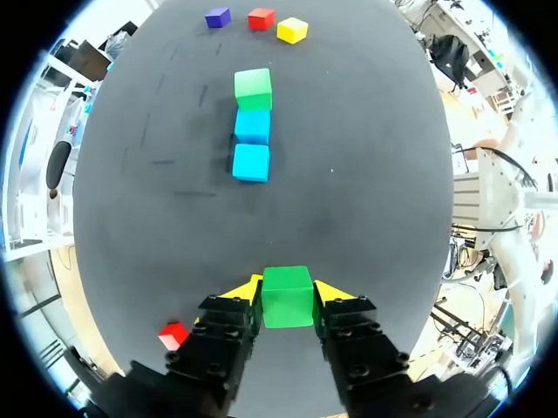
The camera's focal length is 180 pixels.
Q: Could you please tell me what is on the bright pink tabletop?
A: The tabletop is actually dark grey, not pink, and it has several coloured cubes on it.
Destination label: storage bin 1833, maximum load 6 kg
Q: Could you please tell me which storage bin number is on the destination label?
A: The destination label gives storage bin 1833.
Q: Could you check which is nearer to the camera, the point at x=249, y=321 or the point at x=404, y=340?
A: The point at x=249, y=321
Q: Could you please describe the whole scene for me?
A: A black gripper with yellow parts is holding a green cube above a dark grey table. Other cubes in blue, green, red, yellow and purple are spread around the tabletop. A cluttered room with equipment and cables is visible around the table's edges.
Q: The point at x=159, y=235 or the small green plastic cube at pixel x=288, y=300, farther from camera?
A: The point at x=159, y=235
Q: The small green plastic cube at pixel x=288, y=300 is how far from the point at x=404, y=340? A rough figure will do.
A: Roughly 29 cm
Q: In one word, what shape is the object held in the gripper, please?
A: Cube
